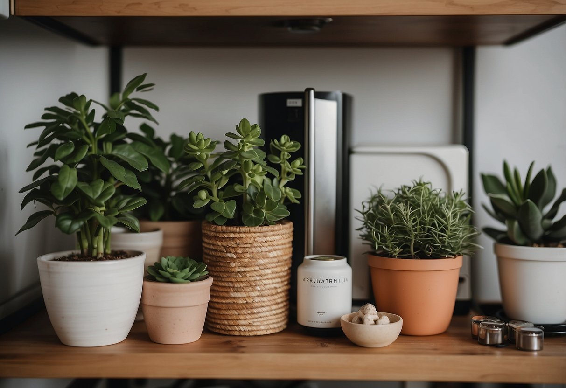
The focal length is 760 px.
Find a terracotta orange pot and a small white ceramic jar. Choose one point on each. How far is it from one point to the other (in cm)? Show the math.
Terracotta orange pot: pixel (416, 291), depth: about 109.1 cm
Small white ceramic jar: pixel (323, 291), depth: about 108.1 cm
Offset in the image plane: about 13.3 cm
Depth offset = 109.1 - 108.1 = 1.0 cm
Straight-line distance = sqrt(offset in the image plane^2 + depth offset^2) = sqrt(13.3^2 + 1.0^2) = 13.3 cm
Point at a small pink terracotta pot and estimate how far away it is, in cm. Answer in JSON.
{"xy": [175, 310], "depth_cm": 104.3}
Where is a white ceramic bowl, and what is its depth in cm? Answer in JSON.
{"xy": [372, 331], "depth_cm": 102.4}
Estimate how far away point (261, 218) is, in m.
1.083
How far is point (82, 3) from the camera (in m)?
1.079
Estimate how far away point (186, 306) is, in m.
1.044
